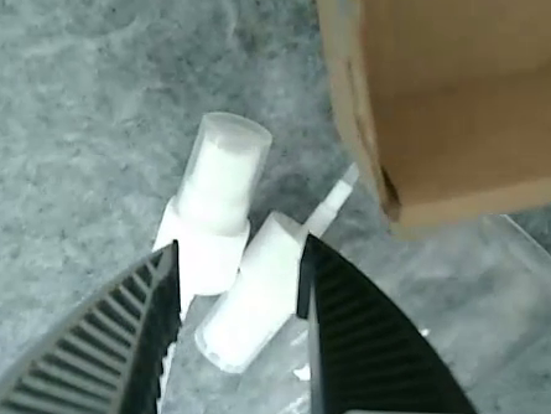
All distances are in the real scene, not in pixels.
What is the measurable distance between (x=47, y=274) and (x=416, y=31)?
0.124 m

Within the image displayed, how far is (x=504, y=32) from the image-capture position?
5.56 inches

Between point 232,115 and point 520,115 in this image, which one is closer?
point 520,115

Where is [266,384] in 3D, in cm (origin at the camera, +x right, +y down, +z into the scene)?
(-0.3, 5.8, 18.4)

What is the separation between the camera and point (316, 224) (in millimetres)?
159

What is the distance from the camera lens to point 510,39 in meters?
0.142

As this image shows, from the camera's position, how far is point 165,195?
0.514 ft

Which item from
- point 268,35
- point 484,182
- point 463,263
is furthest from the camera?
point 463,263

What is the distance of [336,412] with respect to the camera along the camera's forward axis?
0.084 m

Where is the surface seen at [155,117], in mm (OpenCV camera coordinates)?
(-32, -24, 148)

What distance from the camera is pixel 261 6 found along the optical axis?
0.139m

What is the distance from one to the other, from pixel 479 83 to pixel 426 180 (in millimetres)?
54

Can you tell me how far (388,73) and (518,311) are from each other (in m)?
0.087

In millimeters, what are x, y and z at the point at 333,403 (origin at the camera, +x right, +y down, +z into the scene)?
(9, 30, 86)

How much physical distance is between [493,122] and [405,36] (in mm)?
35

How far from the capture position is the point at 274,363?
0.181 metres

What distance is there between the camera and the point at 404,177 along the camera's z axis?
104 millimetres

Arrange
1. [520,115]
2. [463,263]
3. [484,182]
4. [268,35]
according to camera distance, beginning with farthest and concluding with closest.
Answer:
[463,263], [268,35], [520,115], [484,182]

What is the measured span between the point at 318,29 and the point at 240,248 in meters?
0.059

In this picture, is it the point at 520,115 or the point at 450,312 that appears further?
the point at 450,312

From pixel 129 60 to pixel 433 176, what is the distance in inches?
3.29

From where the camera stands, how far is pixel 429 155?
4.39 inches

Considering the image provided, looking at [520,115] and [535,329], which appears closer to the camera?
[520,115]
